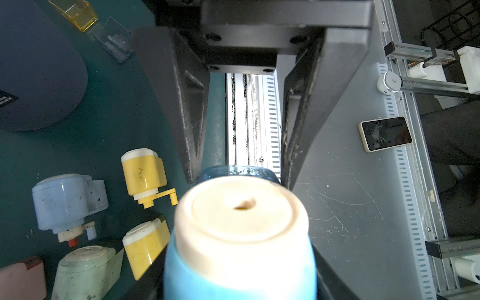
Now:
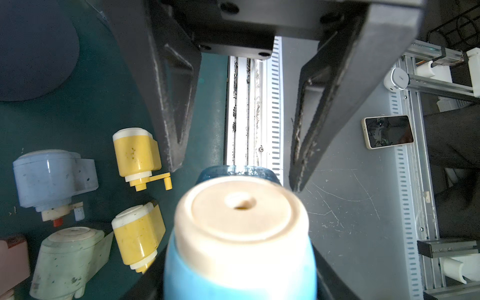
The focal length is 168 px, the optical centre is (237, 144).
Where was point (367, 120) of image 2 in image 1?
[364, 124]
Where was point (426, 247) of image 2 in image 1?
[435, 247]
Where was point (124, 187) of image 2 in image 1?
[133, 206]
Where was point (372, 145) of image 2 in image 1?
[371, 148]
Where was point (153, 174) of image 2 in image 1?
[159, 191]
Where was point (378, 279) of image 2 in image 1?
[388, 283]
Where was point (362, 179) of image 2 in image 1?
[363, 183]
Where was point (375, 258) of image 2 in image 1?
[383, 262]
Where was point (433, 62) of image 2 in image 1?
[424, 63]
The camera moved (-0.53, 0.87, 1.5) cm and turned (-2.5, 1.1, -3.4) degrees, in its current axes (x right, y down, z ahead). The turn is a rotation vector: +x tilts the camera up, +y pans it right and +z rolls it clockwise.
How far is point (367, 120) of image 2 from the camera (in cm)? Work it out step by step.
Match in image 1: (364, 124)
Lens distortion: small
Without the rotation = (364, 124) rotated by (2.5, -1.1, 3.4) degrees = (361, 124)
Disparity in x = 361 - 367 = -6 px, too small to triangulate
Depth ≈ 43.3 cm
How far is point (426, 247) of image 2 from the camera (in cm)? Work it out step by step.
Match in image 1: (435, 247)
Lens distortion: small, but non-square pixels can throw off triangulation
Depth ≈ 41.3 cm
